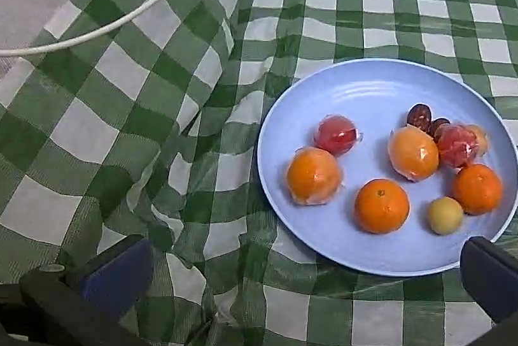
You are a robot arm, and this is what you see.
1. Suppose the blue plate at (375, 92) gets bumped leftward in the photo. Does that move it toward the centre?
Yes
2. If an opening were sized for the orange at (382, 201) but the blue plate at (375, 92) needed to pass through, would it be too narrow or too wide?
Too narrow
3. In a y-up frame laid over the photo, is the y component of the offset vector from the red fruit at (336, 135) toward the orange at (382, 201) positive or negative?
Negative
